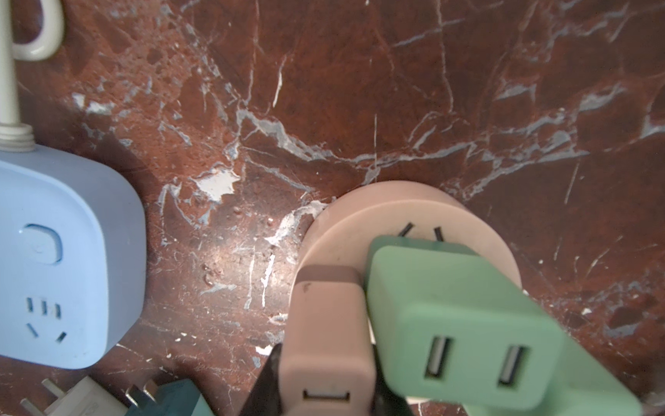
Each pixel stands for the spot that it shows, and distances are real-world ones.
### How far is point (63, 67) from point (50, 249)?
7.6 cm

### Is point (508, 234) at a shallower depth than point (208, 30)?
No

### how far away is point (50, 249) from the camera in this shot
10.5 cm

